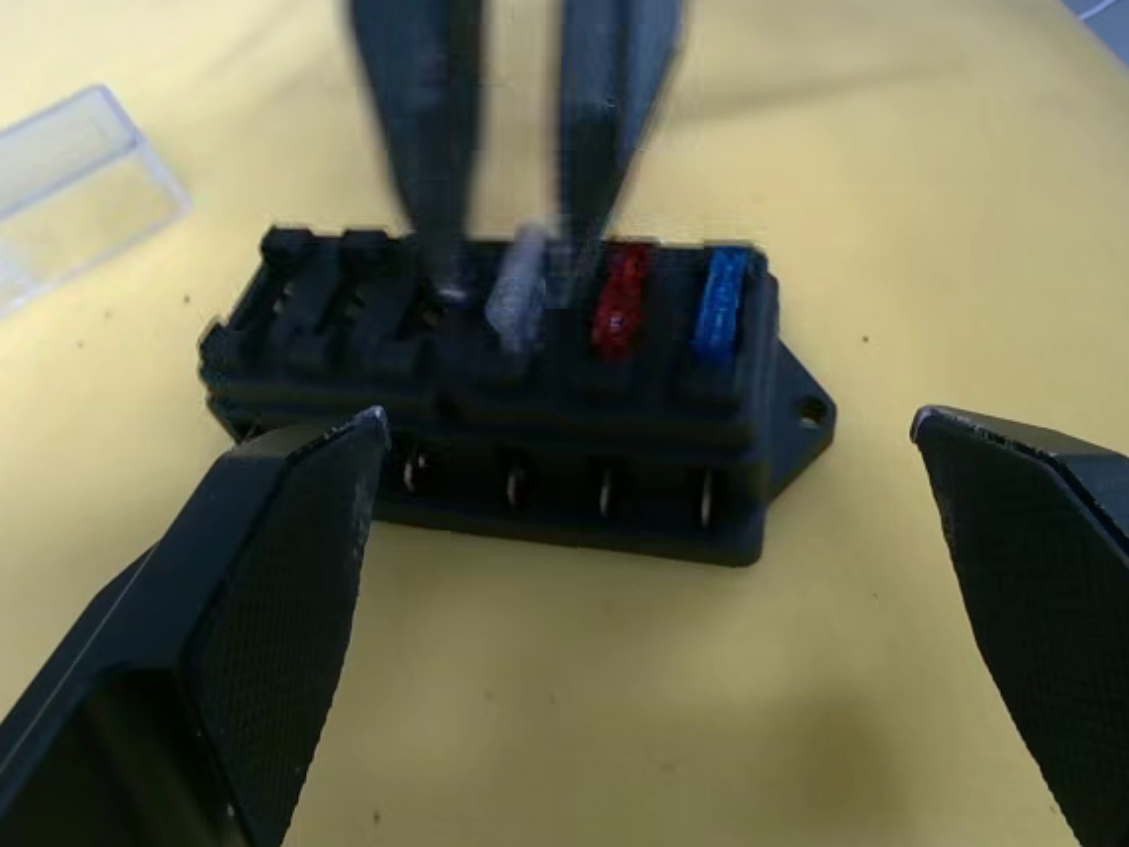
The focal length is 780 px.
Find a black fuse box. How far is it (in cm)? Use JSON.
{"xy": [653, 450], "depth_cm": 11.5}
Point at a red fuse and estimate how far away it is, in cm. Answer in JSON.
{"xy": [619, 313], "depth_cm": 11.7}
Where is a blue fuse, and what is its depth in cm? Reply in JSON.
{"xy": [728, 262], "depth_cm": 12.1}
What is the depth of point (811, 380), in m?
0.139
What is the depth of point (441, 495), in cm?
13.1
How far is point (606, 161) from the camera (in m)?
0.103
